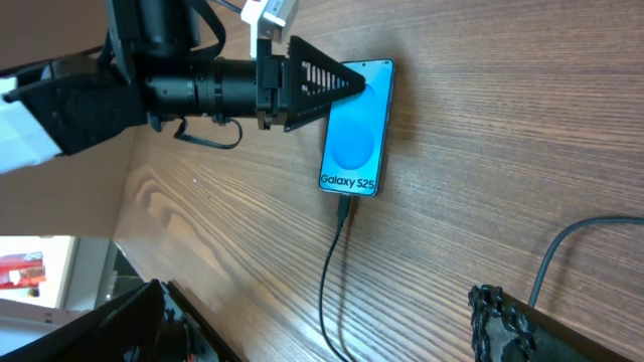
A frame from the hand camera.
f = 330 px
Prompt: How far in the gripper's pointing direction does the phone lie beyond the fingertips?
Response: About 265 mm.

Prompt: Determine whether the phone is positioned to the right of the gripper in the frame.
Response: Yes

